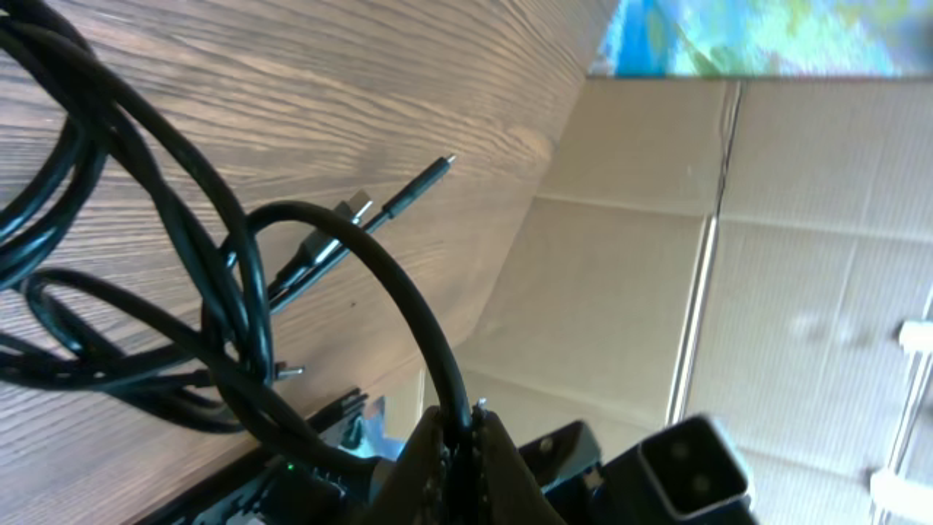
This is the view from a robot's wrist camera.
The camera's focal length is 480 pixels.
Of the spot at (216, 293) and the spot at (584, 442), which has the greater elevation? spot at (584, 442)
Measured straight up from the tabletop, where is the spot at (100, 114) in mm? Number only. 118
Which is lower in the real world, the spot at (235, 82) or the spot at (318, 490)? spot at (235, 82)
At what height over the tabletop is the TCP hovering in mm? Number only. 227
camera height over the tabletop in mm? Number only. 243
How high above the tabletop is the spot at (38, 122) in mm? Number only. 0
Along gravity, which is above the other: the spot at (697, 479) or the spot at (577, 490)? spot at (697, 479)
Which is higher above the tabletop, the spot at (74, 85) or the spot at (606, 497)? spot at (606, 497)
